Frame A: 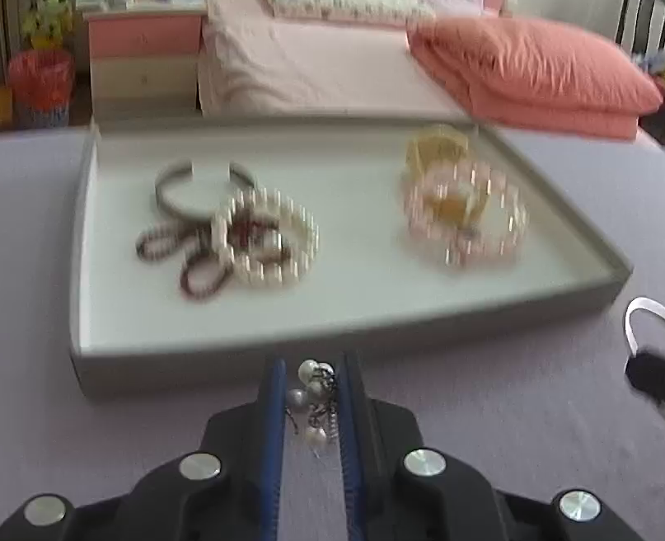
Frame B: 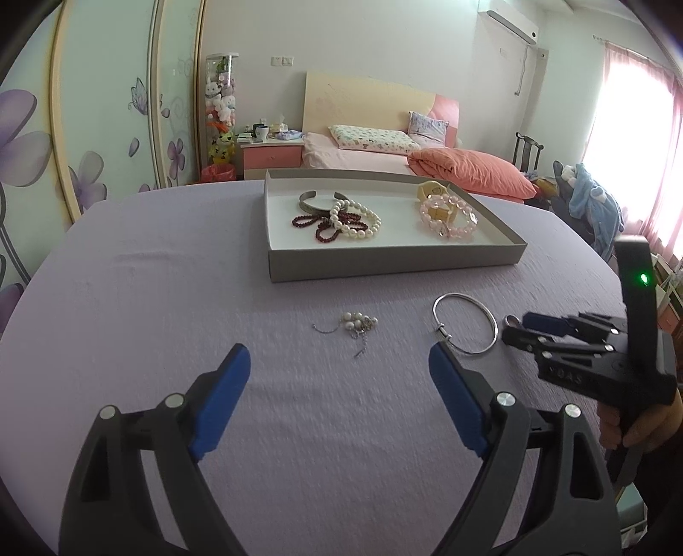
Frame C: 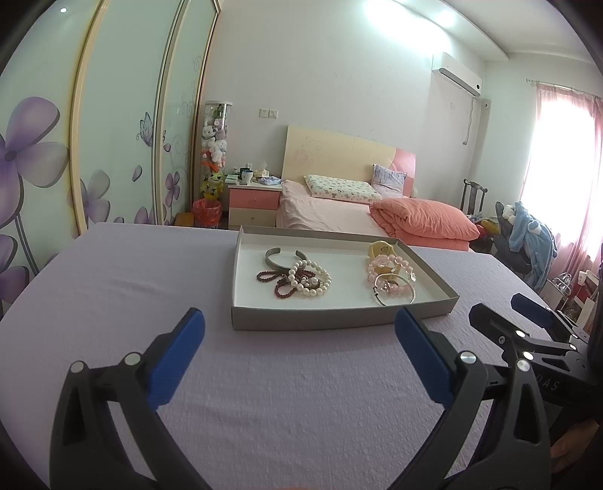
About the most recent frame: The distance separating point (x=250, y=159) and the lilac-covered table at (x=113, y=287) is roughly 208.6 centimeters.
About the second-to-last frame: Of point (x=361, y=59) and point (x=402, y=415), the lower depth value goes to point (x=402, y=415).
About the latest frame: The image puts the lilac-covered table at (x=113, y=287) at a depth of 23.8 centimeters.
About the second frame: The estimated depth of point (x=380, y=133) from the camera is 188.0 centimeters.
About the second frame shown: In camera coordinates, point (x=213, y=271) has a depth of 22.8 centimeters.
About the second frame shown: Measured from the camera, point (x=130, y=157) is 78.7 centimeters away.
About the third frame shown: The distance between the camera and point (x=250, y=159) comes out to 210.5 centimeters.
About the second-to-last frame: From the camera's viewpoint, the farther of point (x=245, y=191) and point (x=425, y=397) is point (x=245, y=191).
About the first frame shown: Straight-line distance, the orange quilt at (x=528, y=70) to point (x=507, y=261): 108.0 centimeters.
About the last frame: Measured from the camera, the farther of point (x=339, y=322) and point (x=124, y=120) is point (x=124, y=120).
